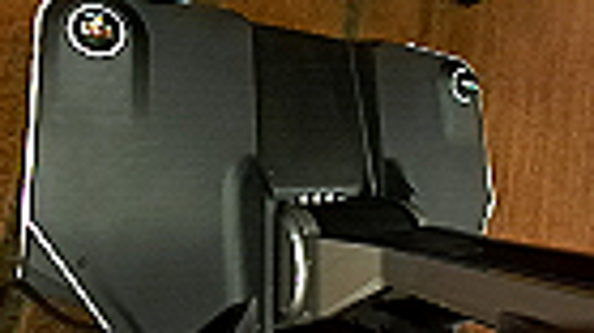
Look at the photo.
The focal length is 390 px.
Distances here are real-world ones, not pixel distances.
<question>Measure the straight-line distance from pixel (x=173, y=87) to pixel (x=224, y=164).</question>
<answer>about 10.2 cm</answer>
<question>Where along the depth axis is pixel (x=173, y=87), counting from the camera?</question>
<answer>about 43.0 cm</answer>
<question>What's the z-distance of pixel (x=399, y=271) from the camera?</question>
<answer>about 28.2 cm</answer>
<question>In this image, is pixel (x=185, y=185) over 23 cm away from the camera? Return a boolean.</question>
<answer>true</answer>
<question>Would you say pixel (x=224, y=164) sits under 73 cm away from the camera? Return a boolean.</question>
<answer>true</answer>
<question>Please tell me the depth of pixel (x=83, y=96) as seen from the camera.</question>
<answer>about 39.4 cm</answer>
